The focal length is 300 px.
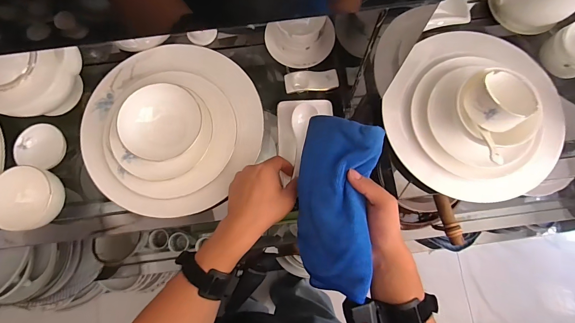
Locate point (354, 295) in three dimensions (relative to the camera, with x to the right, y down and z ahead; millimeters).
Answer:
(72, 143, 322)

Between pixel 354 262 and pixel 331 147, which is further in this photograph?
pixel 331 147

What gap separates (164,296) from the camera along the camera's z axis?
366 mm

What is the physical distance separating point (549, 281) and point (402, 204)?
1.40m

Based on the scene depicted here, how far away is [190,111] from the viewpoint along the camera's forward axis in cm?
44.3

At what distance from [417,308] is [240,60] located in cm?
46.5

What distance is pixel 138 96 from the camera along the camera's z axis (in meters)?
0.42

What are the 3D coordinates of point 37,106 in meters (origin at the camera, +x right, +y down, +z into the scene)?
(-0.361, -0.079, 0.434)

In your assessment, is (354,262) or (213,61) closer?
(354,262)

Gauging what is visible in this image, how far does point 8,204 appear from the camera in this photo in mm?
420

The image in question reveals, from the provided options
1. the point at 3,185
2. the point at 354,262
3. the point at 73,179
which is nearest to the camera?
the point at 354,262

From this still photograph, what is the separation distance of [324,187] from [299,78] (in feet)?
0.67

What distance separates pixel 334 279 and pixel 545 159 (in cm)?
37.2

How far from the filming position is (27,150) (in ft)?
1.54

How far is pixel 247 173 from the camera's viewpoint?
0.40 meters

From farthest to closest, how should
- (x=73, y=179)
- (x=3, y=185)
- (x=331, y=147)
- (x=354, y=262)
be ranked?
(x=73, y=179) > (x=3, y=185) > (x=331, y=147) > (x=354, y=262)

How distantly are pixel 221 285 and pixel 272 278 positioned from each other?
1.03m

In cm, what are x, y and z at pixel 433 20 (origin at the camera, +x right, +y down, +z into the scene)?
(25.0, -24.1, 51.5)

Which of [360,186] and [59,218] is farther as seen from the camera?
[59,218]

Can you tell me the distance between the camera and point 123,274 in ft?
3.62

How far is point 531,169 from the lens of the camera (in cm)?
45.0

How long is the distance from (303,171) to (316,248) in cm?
9.5

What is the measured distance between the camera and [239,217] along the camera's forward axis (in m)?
0.38
